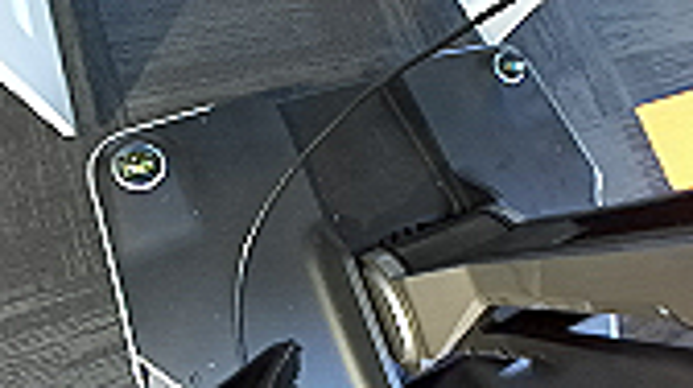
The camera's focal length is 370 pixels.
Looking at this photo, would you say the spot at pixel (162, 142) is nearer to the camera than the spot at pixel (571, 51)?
yes
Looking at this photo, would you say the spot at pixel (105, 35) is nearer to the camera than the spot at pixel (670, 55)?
yes
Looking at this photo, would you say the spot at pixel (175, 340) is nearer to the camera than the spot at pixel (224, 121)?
yes
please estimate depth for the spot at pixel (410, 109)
About 545 mm.
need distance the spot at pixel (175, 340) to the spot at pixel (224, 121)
About 256 mm, straight-line.
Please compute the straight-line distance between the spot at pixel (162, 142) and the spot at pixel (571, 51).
Around 1074 mm, point to point.
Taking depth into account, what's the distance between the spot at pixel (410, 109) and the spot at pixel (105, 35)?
My estimate is 595 mm.
